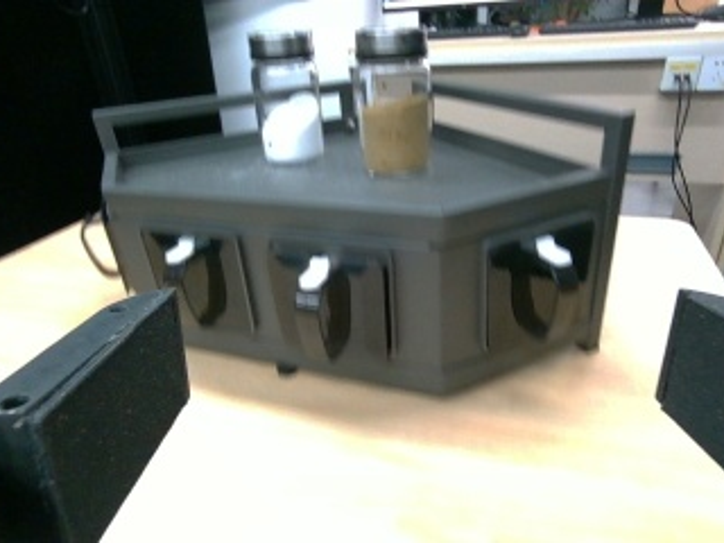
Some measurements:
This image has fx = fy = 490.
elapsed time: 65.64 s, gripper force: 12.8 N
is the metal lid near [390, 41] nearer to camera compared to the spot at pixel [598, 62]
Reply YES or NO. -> YES.
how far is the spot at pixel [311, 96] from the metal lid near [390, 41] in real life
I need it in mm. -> ~108 millimetres.
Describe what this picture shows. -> A dark spice rack with three handled drawers sits on a light wooden table with two glass jars on top, seen between two black gripper fingers.
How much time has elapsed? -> The elapsed time is 65.64 s.
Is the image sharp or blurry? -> The image is somewhat blurry, with soft edges on the rack and jars.
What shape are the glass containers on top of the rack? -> Roughly cylindrical
